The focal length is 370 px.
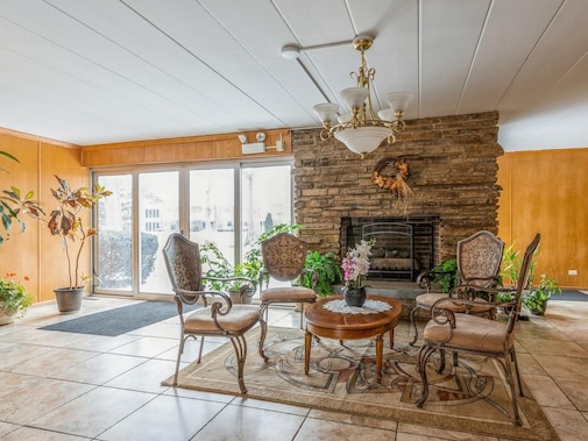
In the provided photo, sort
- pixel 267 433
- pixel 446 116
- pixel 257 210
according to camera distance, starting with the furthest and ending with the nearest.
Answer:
pixel 257 210 > pixel 446 116 > pixel 267 433

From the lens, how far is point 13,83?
3522 millimetres

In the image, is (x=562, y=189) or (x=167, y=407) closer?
(x=167, y=407)

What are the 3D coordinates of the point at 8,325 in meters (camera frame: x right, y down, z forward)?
(-3.35, 1.24, 4.47)

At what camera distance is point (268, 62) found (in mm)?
3022

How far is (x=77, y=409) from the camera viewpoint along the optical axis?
7.84ft

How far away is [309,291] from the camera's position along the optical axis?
380 cm

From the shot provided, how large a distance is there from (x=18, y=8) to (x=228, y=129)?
2943 millimetres

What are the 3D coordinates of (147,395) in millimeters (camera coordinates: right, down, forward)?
(-1010, 1210, 2563)

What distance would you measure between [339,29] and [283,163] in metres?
2.94

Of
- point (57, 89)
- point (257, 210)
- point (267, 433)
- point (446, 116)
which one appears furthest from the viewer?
point (257, 210)

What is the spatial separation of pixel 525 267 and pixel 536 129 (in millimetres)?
3661

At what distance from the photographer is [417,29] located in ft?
8.08

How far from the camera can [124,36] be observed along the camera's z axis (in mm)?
2655

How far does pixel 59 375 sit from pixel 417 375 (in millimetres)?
2777

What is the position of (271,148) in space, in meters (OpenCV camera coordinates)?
(-0.30, -1.01, 5.21)

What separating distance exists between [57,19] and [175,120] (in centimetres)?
230

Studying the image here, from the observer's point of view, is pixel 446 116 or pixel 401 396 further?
pixel 446 116

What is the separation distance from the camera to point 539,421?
81.0 inches

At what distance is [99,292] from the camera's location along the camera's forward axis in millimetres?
6307

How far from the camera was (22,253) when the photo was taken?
532 centimetres

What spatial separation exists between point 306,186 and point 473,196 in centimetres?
210
